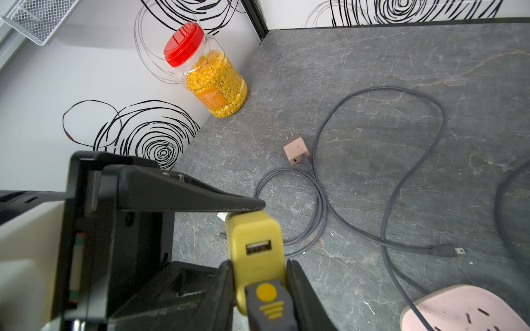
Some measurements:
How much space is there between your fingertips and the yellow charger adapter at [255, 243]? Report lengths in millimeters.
18
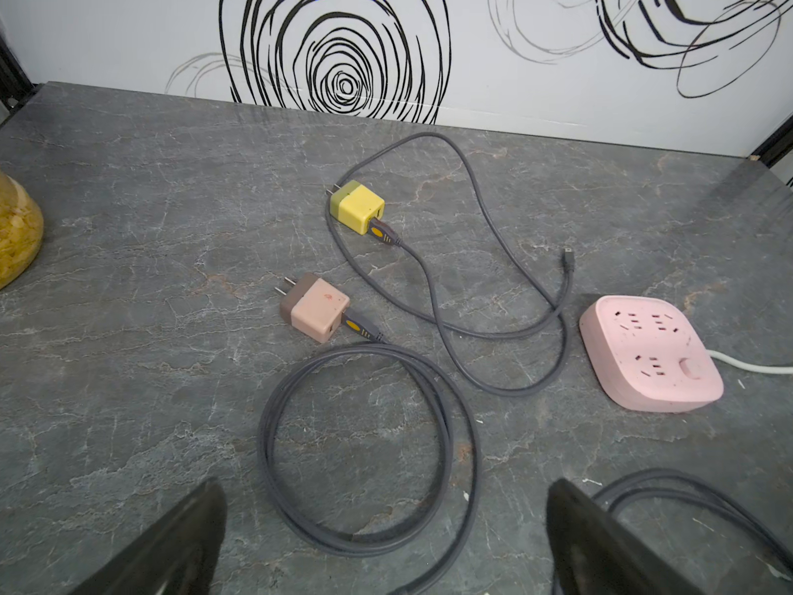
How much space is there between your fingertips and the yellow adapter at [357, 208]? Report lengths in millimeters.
286
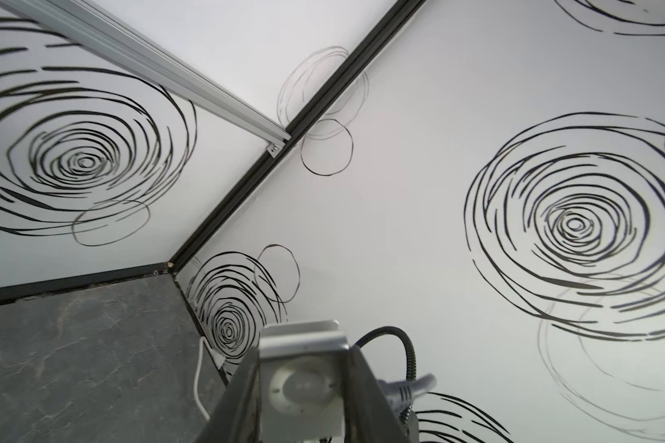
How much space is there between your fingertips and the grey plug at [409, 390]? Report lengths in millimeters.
56
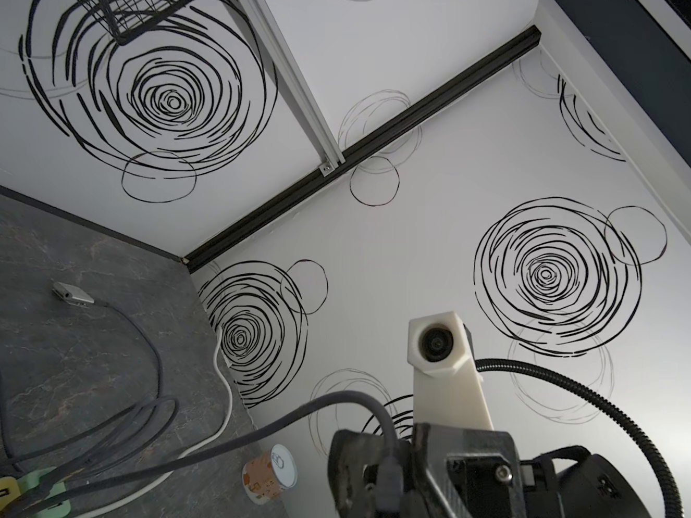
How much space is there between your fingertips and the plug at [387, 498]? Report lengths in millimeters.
4
